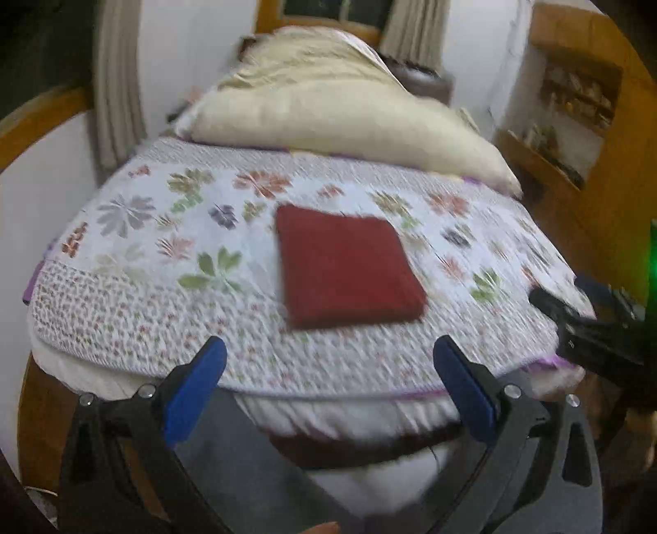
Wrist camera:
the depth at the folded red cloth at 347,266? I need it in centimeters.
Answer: approximately 47.6 centimeters
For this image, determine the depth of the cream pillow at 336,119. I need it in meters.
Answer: approximately 0.815 meters
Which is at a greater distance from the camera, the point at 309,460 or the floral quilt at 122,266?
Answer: the floral quilt at 122,266
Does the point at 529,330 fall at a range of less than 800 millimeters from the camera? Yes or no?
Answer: yes
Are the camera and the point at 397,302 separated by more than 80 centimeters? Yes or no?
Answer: no
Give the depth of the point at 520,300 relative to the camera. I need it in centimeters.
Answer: approximately 51.0 centimeters
